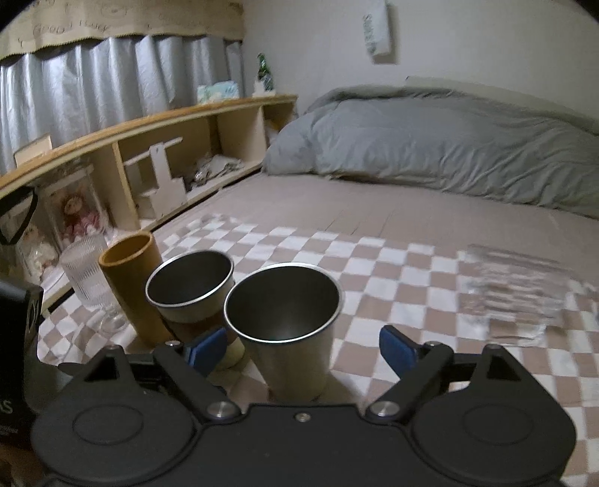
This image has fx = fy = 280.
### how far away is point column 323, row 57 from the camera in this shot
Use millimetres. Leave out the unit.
1117

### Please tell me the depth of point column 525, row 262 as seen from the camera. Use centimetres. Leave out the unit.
24

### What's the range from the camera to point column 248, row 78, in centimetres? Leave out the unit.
131

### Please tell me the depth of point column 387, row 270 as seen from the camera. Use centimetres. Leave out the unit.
38

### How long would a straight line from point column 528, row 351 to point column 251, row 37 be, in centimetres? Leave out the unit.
173

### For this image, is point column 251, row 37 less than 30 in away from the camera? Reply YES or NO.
NO.

